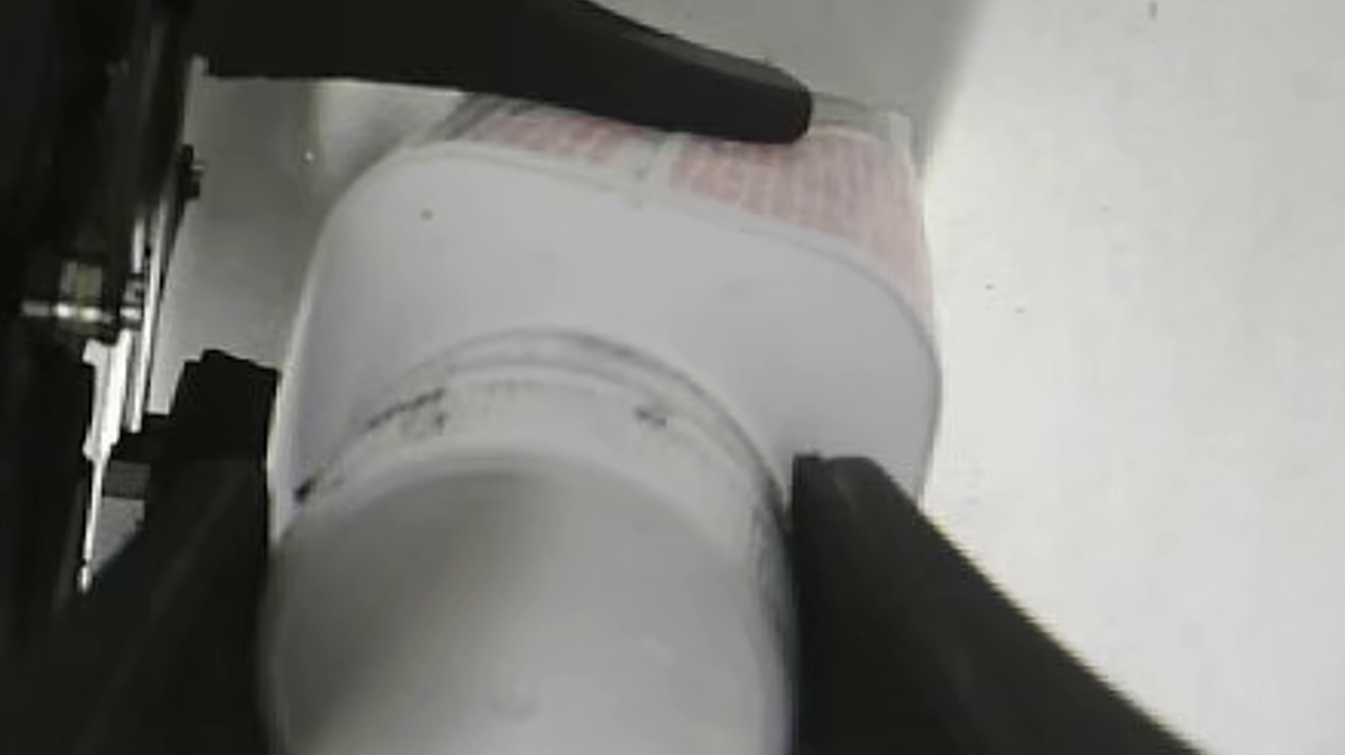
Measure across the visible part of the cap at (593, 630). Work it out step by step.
Physical size ≈ 3.7 cm
Edges: (268, 630), (787, 630)
Size in the image = 787 - 268 = 519 px
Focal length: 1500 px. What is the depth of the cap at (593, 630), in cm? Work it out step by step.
Distance = focal length · physical size / size in the image = 1500 · 3.7 / 519 = 10.7 cm
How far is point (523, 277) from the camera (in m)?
0.12
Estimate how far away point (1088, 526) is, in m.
0.23
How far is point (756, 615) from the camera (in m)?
0.10
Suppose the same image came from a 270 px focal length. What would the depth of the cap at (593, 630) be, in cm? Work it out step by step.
Distance = focal length · physical size / size in the image = 270 · 3.7 / 519 = 1.9 cm
